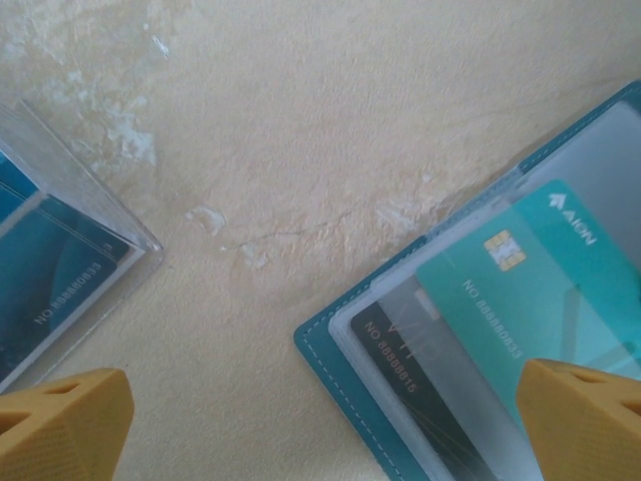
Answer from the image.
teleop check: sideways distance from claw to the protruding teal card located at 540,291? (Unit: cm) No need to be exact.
7 cm right
